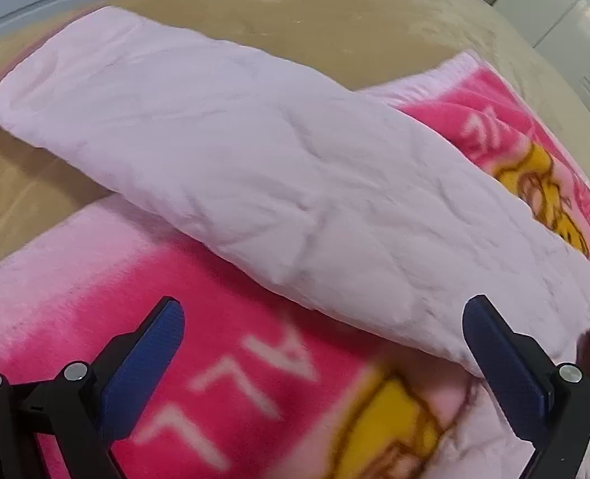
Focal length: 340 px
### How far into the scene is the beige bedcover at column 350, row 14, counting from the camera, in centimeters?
39.5

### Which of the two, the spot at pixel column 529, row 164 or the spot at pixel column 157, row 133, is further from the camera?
spot at pixel column 529, row 164

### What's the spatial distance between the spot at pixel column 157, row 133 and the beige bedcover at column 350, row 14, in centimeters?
37.3

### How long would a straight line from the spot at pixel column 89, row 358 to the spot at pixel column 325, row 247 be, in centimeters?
12.8

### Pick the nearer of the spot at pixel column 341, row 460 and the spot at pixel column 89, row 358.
spot at pixel column 89, row 358

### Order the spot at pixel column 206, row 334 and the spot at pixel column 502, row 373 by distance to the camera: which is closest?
spot at pixel column 502, row 373

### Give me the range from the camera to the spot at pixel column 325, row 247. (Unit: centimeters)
16.7

